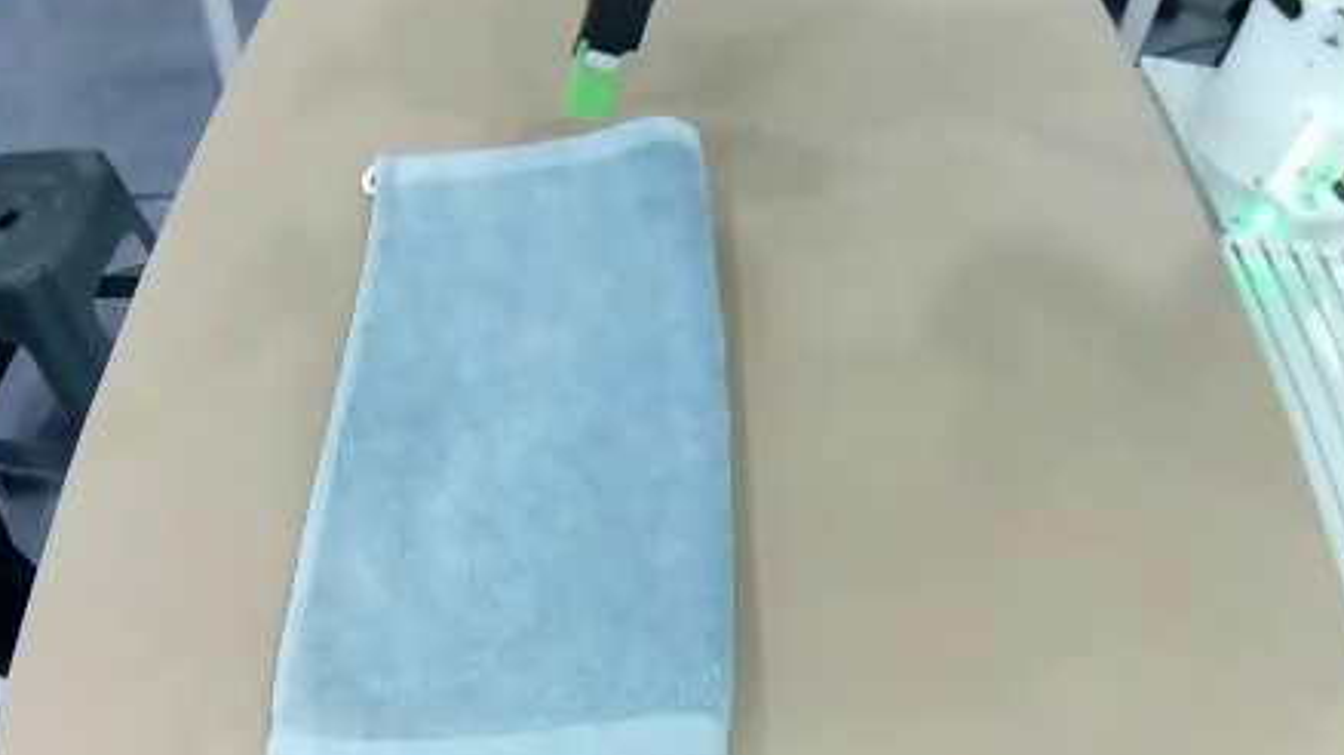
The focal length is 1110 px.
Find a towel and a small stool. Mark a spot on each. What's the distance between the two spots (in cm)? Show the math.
Towel: at (510, 593), depth ≈ 44.0 cm
Small stool: at (7, 271), depth ≈ 116.1 cm
Difference across the image ≈ 84.0 cm
Depth difference = 116.1 − 44.0 = 72.1 cm
Total distance = √(difference across the image² + depth difference²) = √(84.0² + 72.1²) = 110.7 cm
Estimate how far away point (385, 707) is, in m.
0.41
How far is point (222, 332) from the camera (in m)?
0.51
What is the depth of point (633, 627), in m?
0.43
